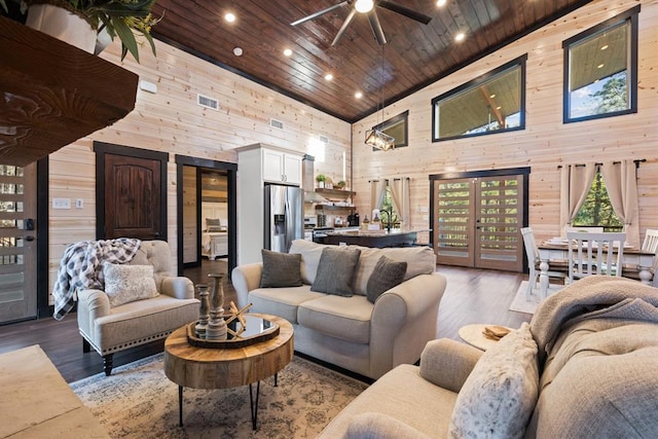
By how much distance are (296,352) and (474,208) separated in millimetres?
5654

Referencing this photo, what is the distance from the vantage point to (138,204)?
14.9 feet

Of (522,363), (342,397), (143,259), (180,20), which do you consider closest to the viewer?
(522,363)

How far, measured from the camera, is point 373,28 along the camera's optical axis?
11.9ft

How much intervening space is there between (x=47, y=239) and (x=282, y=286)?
116 inches

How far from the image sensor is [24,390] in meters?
1.27

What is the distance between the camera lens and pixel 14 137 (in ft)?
2.31

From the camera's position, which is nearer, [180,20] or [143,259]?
[143,259]

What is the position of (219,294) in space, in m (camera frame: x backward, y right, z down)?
(-1.99, -0.68, 0.47)

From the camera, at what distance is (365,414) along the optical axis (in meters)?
1.02

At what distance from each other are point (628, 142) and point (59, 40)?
296 inches

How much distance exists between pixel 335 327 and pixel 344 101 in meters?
6.33

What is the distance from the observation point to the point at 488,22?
5.68 m

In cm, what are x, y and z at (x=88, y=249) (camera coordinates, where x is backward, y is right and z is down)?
(-286, -215, 27)

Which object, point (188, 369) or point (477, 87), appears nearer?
point (188, 369)

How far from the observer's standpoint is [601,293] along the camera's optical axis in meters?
0.97

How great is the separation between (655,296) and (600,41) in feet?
23.4

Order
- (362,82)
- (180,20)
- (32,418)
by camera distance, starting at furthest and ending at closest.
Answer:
(362,82) > (180,20) > (32,418)

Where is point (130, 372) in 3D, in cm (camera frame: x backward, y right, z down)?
(-241, -150, 116)

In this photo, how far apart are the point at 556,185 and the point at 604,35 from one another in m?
2.76

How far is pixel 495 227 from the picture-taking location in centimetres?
677

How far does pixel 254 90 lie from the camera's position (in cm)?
611

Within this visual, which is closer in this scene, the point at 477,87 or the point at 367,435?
the point at 367,435
